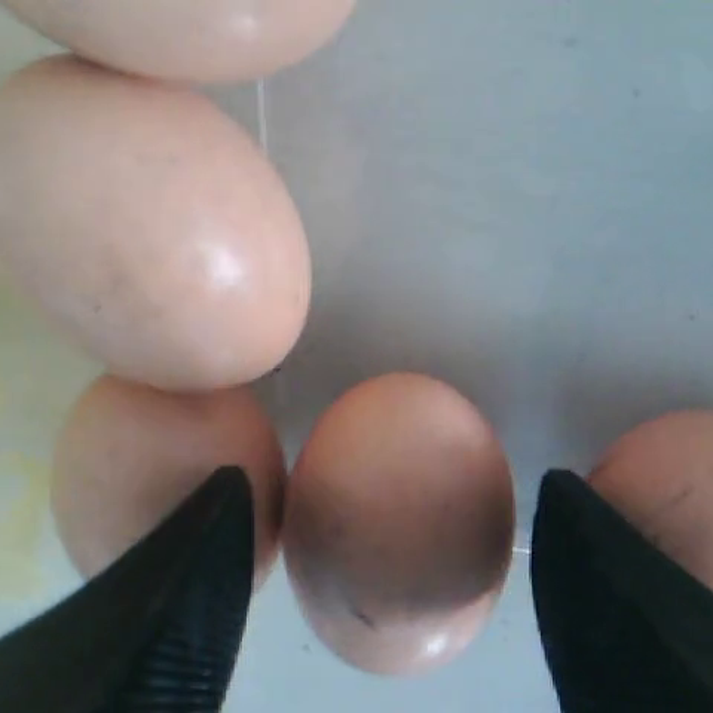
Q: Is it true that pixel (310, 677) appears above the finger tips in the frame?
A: no
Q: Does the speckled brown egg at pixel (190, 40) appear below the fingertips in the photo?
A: no
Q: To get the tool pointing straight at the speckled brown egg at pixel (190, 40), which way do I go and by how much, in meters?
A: 0.027 m to the left / 0.073 m up
